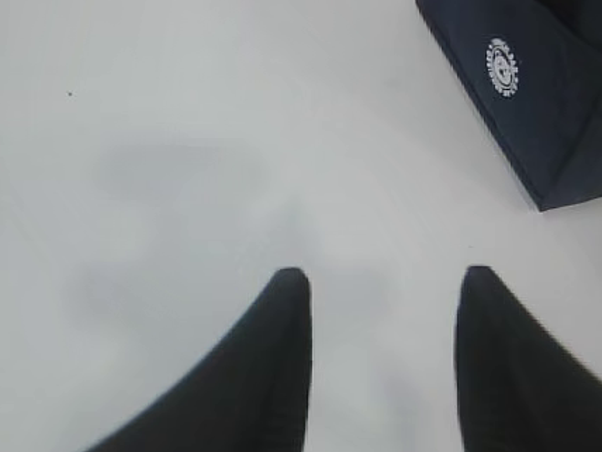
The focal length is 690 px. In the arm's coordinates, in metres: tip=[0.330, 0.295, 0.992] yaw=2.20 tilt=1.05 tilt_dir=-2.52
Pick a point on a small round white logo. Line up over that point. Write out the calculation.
Small round white logo: pixel (500, 64)
Spot straight below the gripper: below the picture
Error right in the picture ≈ 0.074 m
Error up in the picture ≈ 0.233 m
Picture right, in the arm's axes = (cos(yaw), sin(yaw)) = (cos(2.20), sin(2.20)) = (-0.589, 0.808)
Picture up, in the arm's axes = (-sin(yaw), cos(yaw)) = (-0.808, -0.589)
Move = error right * picture right + error up * picture up = 0.074 * (-0.589, 0.808) + 0.233 * (-0.808, -0.589) = (-0.232, -0.077) m
Goal = tip + move = (0.330, 0.295) + (-0.232, -0.077) = (0.098, 0.218) m
Distance to move = sqrt((-0.232)^2 + (-0.077)^2) = 0.244 m
Lined up already (within 0.02 m)? 0.244 >= 0.02, so no
